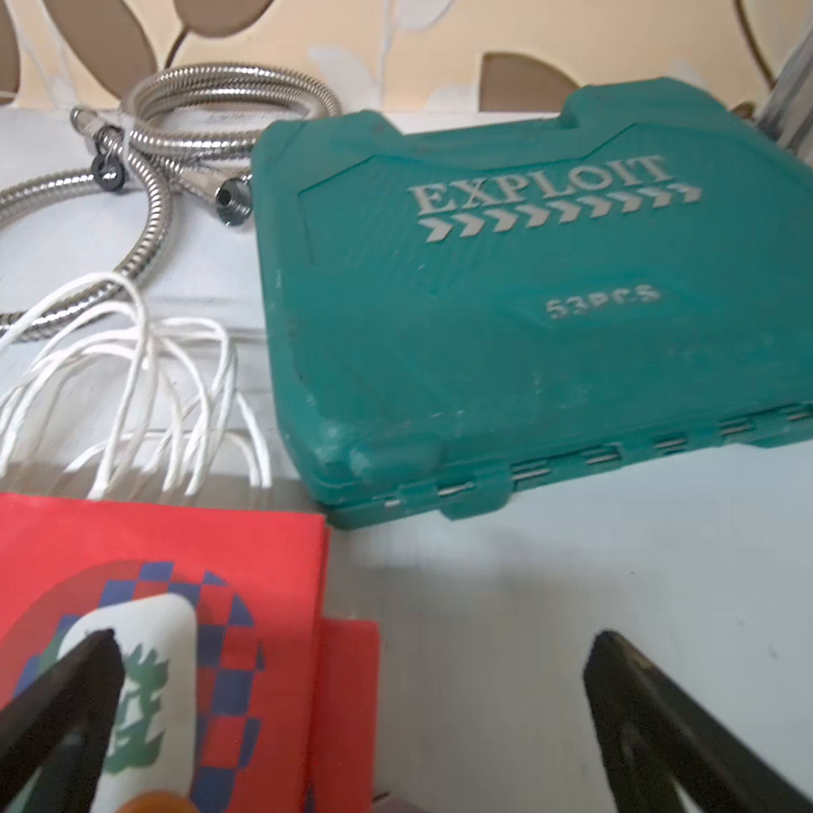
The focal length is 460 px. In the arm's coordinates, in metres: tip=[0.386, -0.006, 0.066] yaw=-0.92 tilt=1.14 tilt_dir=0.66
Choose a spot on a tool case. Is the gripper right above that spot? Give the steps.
Tool case: at (572, 284)
Spot straight below the gripper: (358, 702)
Error right in the picture ≈ 0.076 m
Error up in the picture ≈ 0.113 m
Picture right, in the arm's axes = (cos(yaw), sin(yaw)) = (cos(-0.92), sin(-0.92)) = (0.606, -0.796)
Picture up, in the arm's axes = (-sin(yaw), cos(yaw)) = (0.796, 0.606)
Move = error right × picture right + error up × picture up = 0.076 × (0.606, -0.796) + 0.113 × (0.796, 0.606) = (0.136, 0.008) m
New position = tip + move = (0.386, -0.006) + (0.136, 0.008) = (0.522, 0.002) m
Distance to move = √(0.136² + 0.008²) = 0.136 m
Lined up (within 0.02 m)? 0.136 ≥ 0.02, so no
